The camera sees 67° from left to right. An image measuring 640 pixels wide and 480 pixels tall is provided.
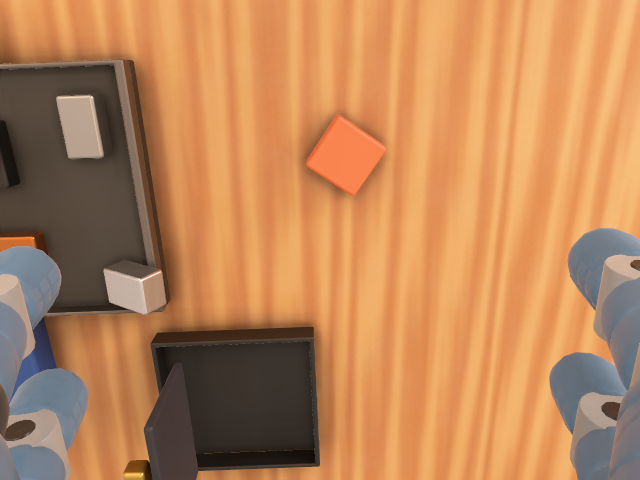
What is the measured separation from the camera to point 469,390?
1.685 ft

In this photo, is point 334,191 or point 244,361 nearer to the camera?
point 334,191

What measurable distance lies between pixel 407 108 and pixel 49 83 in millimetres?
296

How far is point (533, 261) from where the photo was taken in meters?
0.466

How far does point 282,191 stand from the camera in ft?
1.445

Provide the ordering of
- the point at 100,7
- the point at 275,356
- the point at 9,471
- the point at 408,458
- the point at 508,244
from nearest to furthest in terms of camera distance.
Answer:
1. the point at 9,471
2. the point at 100,7
3. the point at 508,244
4. the point at 275,356
5. the point at 408,458

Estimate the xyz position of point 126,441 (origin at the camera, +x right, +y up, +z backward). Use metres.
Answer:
(-0.211, -0.219, -0.531)

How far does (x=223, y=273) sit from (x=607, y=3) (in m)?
0.399

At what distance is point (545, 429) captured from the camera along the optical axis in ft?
1.743

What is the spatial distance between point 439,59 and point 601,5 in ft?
0.439

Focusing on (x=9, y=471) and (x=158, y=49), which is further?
(x=158, y=49)

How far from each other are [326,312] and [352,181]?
14.0 cm

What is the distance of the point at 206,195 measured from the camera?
441mm

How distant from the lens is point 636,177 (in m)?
0.439

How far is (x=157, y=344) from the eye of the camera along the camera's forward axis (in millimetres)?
462

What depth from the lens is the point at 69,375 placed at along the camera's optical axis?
136 millimetres

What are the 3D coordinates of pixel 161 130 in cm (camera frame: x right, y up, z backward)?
(-13.7, 9.5, -42.2)

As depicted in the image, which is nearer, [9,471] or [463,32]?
[9,471]

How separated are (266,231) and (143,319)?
155 mm

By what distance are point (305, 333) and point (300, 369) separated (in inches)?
2.06

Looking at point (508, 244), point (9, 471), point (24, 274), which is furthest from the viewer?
point (508, 244)

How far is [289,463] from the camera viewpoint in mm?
513

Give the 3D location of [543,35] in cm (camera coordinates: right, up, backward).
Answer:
(18.3, 16.7, -39.9)
